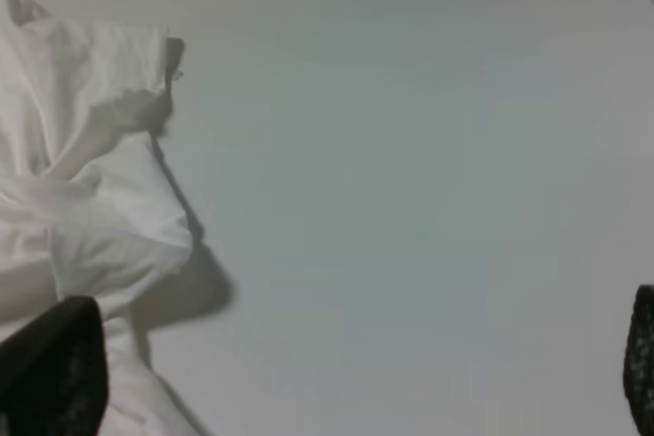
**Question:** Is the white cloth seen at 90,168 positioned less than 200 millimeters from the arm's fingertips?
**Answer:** No

